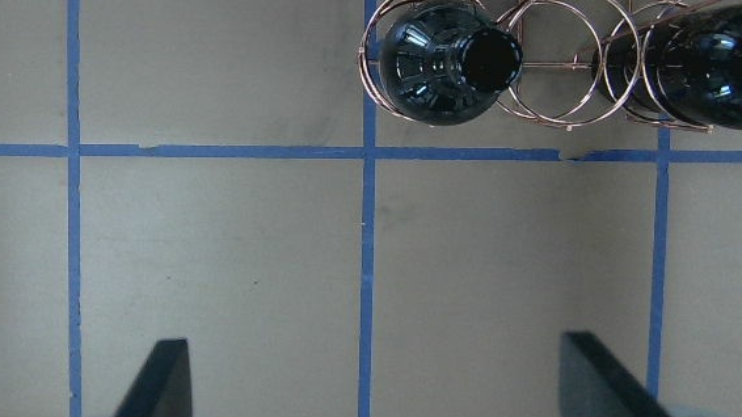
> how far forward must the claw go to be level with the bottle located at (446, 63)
About 10.8cm
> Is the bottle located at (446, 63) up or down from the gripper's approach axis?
Up
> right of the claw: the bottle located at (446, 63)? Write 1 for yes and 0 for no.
1
